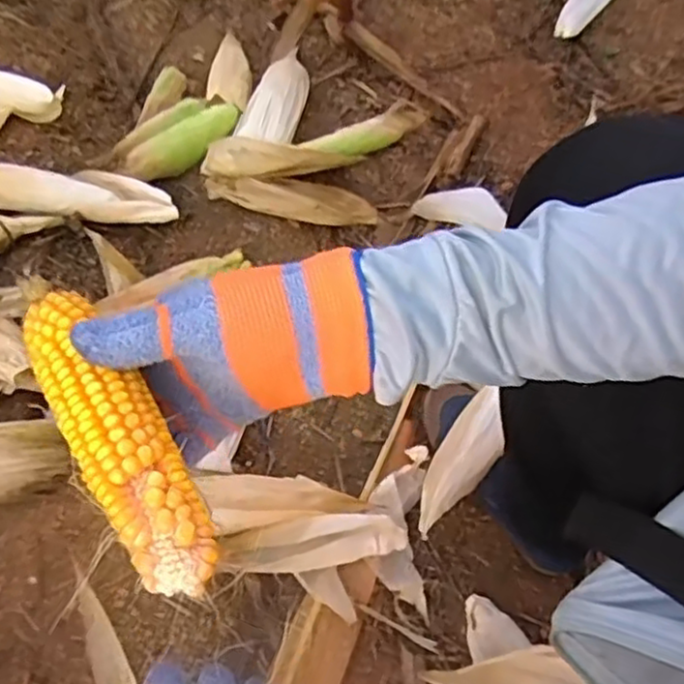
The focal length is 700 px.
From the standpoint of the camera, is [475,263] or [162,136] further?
[162,136]

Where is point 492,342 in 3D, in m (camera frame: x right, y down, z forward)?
(0.065, 0.001, 0.308)

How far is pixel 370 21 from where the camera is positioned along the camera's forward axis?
110.2cm

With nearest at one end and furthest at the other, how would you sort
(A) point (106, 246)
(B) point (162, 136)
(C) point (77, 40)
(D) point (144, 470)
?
(D) point (144, 470) → (A) point (106, 246) → (B) point (162, 136) → (C) point (77, 40)

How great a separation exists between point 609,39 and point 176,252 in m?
0.664

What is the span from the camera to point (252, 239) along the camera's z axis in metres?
0.928

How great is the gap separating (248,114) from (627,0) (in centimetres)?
56.3

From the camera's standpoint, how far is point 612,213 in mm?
307

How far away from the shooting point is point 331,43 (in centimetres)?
106.1

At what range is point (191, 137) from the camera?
3.140 feet

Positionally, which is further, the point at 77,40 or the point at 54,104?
the point at 77,40

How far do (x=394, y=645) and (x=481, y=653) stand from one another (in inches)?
3.34

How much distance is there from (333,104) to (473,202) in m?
0.318

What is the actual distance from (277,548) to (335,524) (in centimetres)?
6.4

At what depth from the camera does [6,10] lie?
1.107 metres

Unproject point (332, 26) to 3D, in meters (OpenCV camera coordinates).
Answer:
(-0.015, -0.445, 1.045)

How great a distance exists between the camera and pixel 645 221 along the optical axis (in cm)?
30.2

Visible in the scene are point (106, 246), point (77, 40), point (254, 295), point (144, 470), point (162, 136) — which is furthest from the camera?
point (77, 40)

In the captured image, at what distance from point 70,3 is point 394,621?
1050 mm

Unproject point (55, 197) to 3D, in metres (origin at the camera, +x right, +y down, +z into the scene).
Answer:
(-0.357, -0.178, 0.884)

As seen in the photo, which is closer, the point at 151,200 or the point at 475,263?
the point at 475,263

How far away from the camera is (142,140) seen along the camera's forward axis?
3.098 ft

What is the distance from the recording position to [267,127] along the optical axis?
3.146 ft
